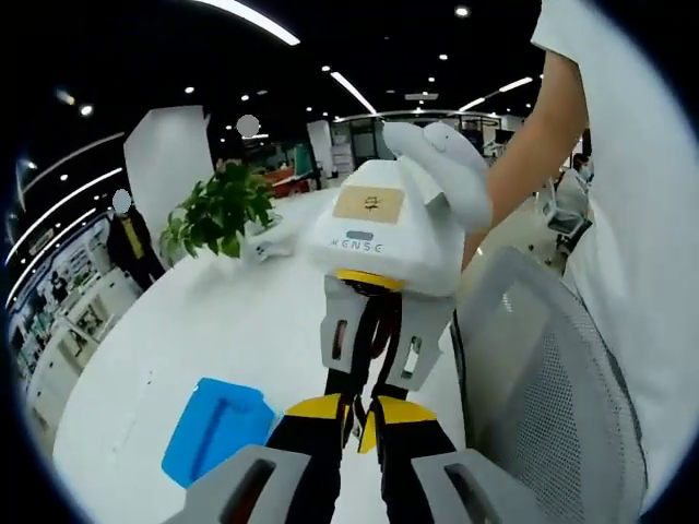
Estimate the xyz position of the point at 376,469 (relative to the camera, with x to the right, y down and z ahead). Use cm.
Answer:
(1.4, 20.6, 19.5)

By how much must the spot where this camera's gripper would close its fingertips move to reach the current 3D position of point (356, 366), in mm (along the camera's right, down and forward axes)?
(-8, -6, 27)

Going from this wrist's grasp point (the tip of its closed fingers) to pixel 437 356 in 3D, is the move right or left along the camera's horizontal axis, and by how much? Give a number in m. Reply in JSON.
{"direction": "right", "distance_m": 0.040}

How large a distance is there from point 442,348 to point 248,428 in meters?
0.288

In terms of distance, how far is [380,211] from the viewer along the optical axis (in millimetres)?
75

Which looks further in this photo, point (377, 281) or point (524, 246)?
point (524, 246)

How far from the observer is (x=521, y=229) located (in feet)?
7.148

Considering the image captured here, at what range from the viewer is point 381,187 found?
0.077 m

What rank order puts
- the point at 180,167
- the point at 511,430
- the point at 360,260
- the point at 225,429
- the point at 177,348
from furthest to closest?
the point at 180,167, the point at 177,348, the point at 225,429, the point at 511,430, the point at 360,260

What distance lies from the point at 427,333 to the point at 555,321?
18.3 cm

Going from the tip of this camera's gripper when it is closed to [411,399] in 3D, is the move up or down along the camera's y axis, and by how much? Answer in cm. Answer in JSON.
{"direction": "down", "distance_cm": 8.9}

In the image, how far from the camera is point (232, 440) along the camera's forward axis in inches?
8.87

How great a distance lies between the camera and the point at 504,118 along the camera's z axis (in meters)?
3.511

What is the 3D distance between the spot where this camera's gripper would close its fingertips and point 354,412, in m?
0.041

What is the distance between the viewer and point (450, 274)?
0.085m

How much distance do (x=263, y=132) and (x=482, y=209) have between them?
17.418 ft

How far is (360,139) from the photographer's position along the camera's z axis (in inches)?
189.64

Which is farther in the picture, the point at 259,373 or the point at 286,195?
the point at 286,195

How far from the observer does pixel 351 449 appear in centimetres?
22.0

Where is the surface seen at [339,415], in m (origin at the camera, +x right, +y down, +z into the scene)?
(-0.010, 0.055, 0.086)

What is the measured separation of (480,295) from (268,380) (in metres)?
0.356

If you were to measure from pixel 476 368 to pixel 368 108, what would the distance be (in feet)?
19.216

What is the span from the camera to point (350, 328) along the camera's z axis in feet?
0.465

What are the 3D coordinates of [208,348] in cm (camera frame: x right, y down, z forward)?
(-32.0, 13.3, 38.4)

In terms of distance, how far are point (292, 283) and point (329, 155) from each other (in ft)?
17.941

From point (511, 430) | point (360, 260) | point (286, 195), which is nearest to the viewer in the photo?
point (360, 260)

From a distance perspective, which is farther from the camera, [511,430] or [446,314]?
[511,430]
